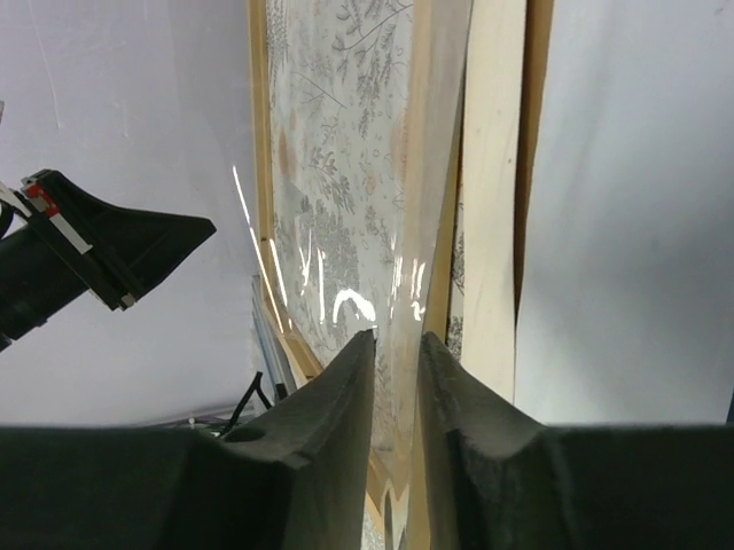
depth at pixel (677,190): 10.7 cm
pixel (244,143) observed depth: 64.7 cm
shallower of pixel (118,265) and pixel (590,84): pixel (590,84)
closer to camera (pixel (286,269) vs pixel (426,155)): pixel (426,155)
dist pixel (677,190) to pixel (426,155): 10.7 cm
